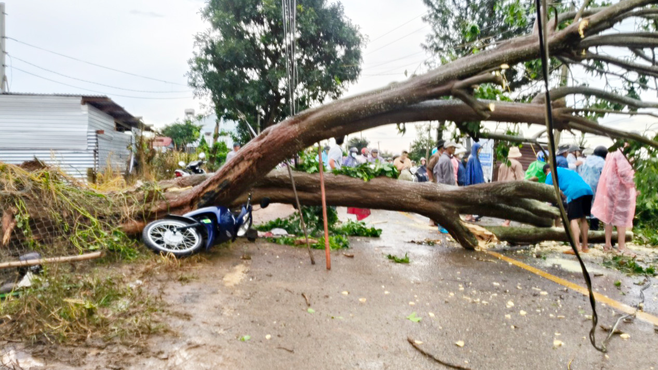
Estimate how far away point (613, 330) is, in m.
3.842
